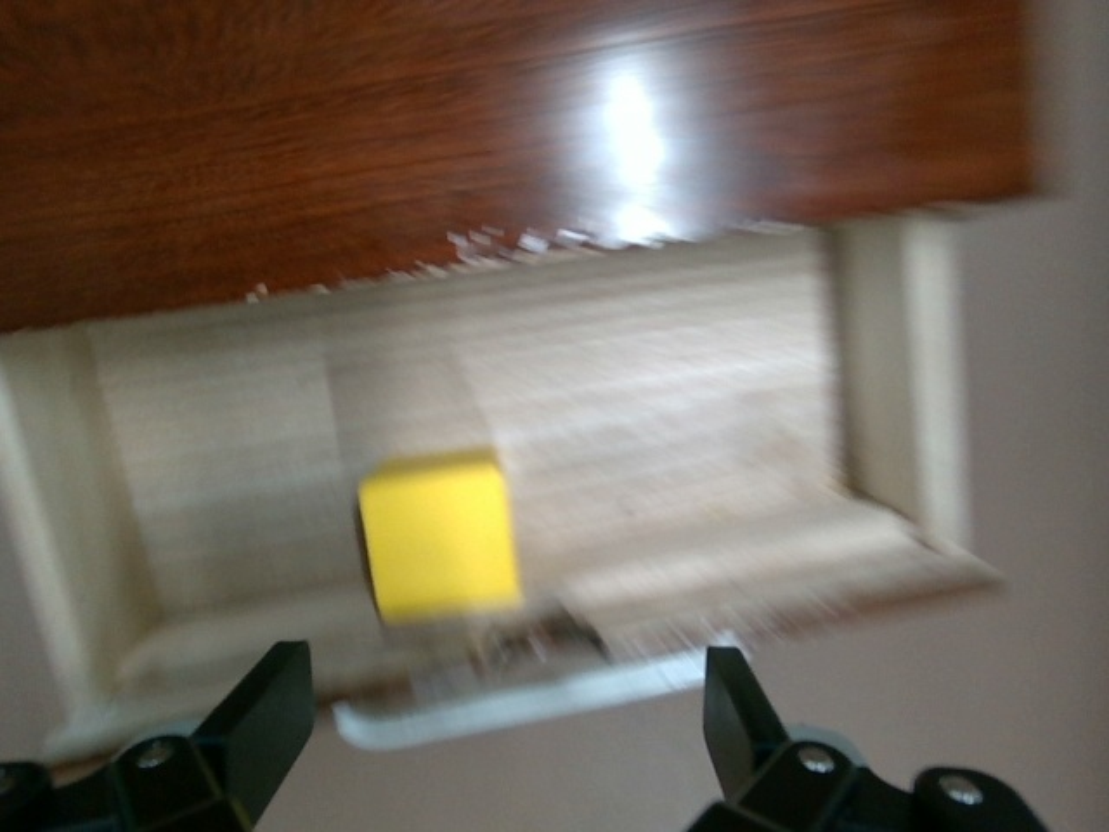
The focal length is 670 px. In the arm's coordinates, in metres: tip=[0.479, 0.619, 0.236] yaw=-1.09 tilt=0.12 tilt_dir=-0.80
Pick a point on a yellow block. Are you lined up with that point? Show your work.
Yellow block: pixel (437, 520)
Where the gripper would land: (502, 563)
Error right in the image ≈ -0.023 m
Error up in the image ≈ 0.017 m
Image right, in the arm's axes = (cos(yaw), sin(yaw)) = (cos(-1.09), sin(-1.09)) = (0.462, -0.887)
Image up, in the arm's axes = (-sin(yaw), cos(yaw)) = (0.887, 0.462)
Move = error right * image right + error up * image up = -0.023 * (0.462, -0.887) + 0.017 * (0.887, 0.462) = (0.004, 0.028) m
Target = tip + move = (0.479, 0.619) + (0.004, 0.028) = (0.483, 0.647) m
Length of the move = sqrt(0.004^2 + 0.028^2) = 0.028 m
Lined up (within 0.02 m)? 0.028 >= 0.02, so no
